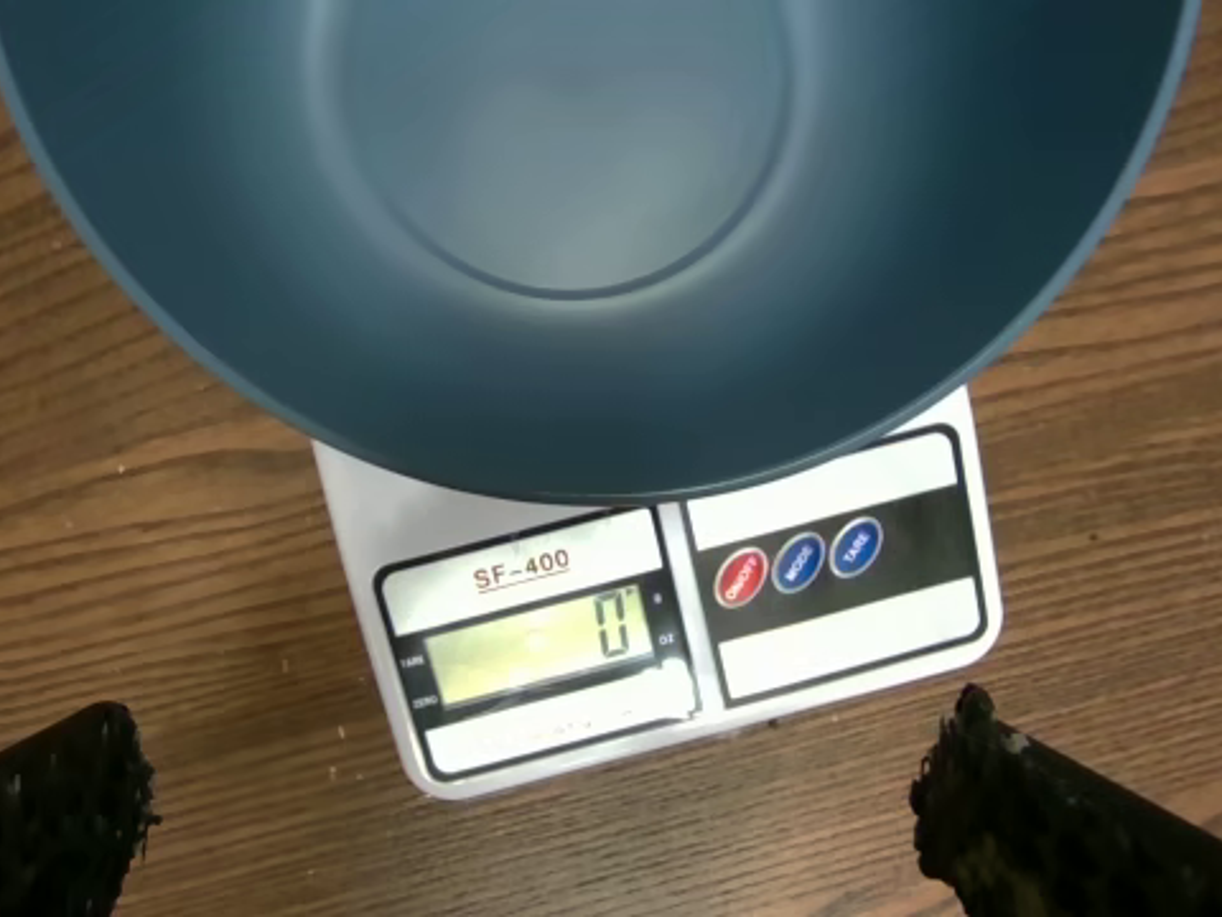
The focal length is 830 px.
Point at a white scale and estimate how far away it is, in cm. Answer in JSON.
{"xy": [591, 635], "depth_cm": 19.7}
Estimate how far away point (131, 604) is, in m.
0.210
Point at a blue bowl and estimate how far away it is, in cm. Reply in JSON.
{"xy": [591, 245], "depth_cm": 18.0}
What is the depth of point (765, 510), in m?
0.195
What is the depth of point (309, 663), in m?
0.212
